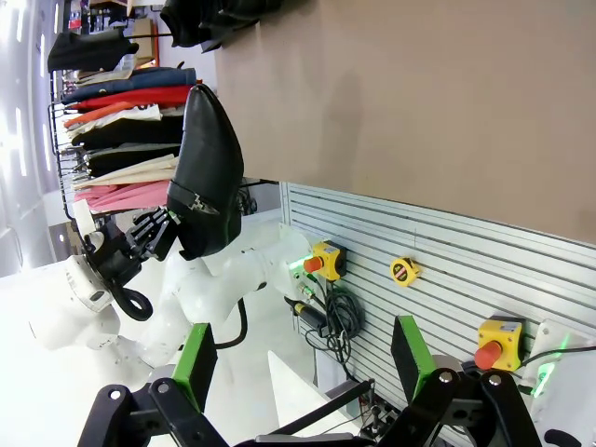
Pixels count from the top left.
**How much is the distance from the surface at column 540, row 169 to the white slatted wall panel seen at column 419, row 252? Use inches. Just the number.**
14.8

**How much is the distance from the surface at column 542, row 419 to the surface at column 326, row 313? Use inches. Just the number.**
25.3

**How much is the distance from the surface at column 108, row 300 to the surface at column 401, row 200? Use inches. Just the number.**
18.5

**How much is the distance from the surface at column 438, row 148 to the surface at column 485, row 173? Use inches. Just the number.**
3.0

